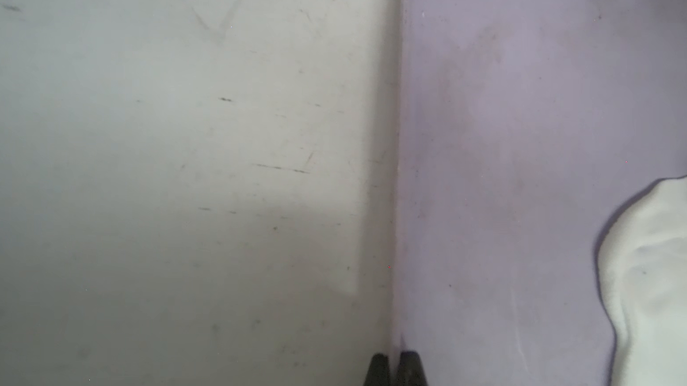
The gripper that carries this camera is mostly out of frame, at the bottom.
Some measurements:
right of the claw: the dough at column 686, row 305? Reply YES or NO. YES
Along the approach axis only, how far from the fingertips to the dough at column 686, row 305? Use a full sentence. The forward distance from the fingertips along the tool axis to the dough at column 686, row 305 is 2.4 cm.
